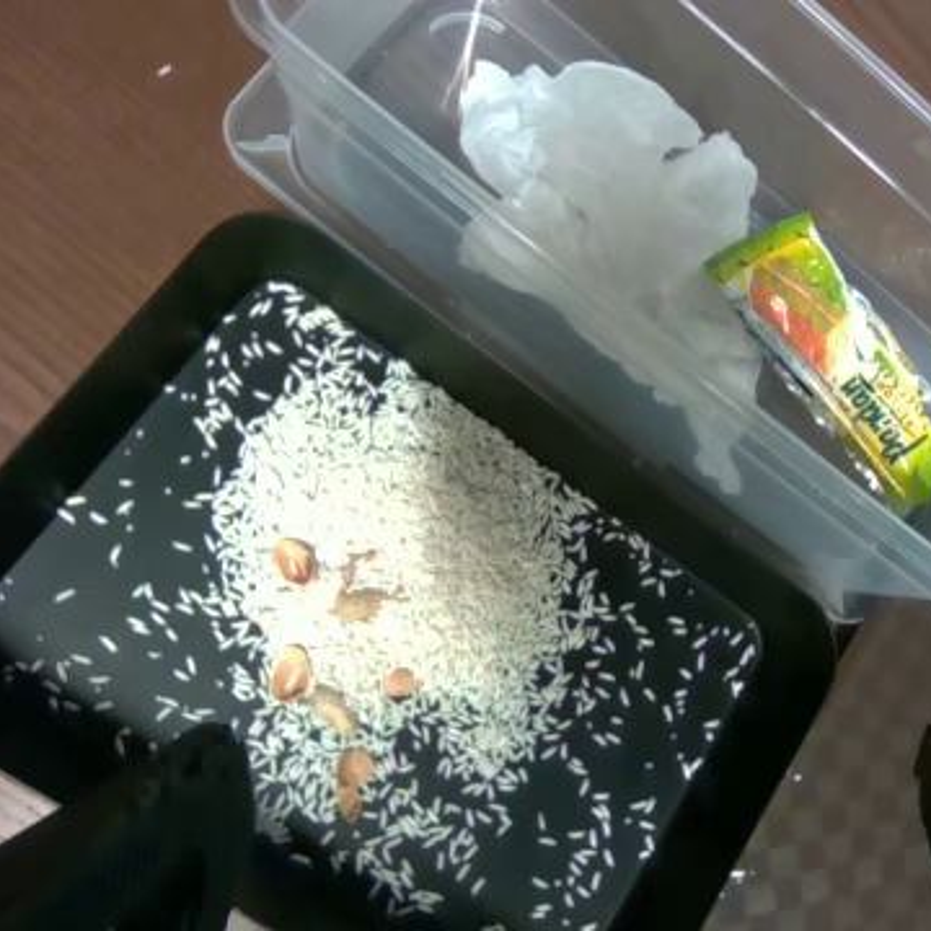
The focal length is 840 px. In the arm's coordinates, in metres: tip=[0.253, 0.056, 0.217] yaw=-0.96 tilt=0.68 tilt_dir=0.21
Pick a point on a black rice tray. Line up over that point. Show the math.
Black rice tray: at (577, 727)
Spot straight below the gripper: (392, 650)
Offset right in the image ≈ 0.072 m
Offset up in the image ≈ -0.030 m
Image right, in the arm's axes = (cos(yaw), sin(yaw)) = (cos(-0.96), sin(-0.96)) = (0.574, -0.819)
Image up, in the arm's axes = (-sin(yaw), cos(yaw)) = (0.819, 0.574)
Move = offset right × image right + offset up × image up = 0.072 × (0.574, -0.819) + (-0.030) × (0.819, 0.574) = (0.017, -0.076) m
Target = tip + move = (0.253, 0.056) + (0.017, -0.076) = (0.270, -0.020) m
Distance to move = √(0.017² + (-0.076)²) = 0.078 m
Lined up to begin with (within 0.02 m)? 0.078 ≥ 0.02, so no
